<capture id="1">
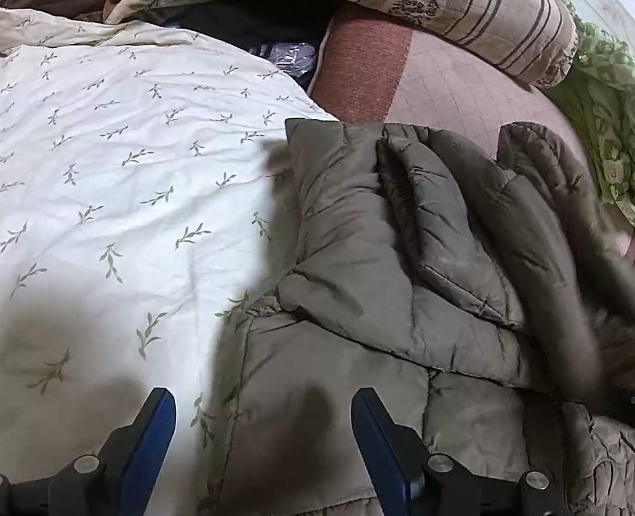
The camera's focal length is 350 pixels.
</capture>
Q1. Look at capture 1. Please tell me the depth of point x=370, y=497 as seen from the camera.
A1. About 11.6 cm.

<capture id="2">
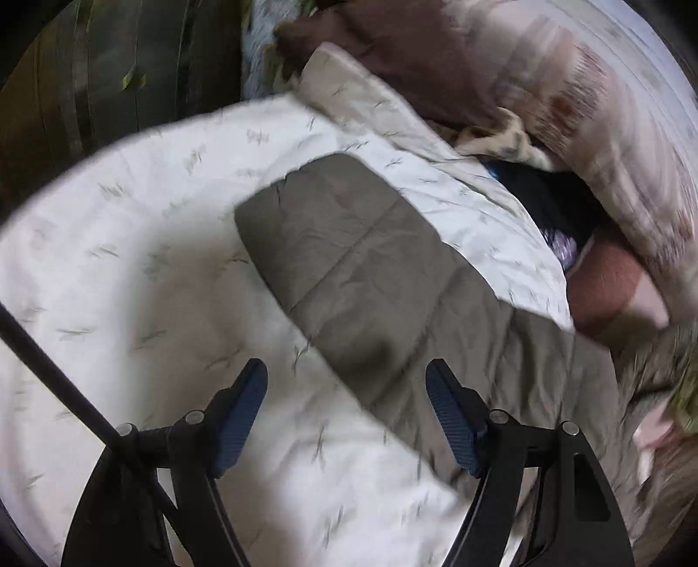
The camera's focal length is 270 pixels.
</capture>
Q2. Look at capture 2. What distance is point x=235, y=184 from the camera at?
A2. It's 19.5 cm away.

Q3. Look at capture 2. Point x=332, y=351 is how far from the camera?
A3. That's 16.2 cm.

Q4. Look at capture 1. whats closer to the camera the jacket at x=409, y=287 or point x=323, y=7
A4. The jacket at x=409, y=287 is closer.

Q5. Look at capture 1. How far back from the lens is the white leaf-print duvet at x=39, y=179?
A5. 18.3 cm or so.

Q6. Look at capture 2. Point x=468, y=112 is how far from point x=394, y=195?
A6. The distance is about 16.6 cm.

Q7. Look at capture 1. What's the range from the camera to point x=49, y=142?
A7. Close to 20.9 cm.

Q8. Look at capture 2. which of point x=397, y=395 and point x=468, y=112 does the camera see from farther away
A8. Point x=468, y=112 is the more distant one.

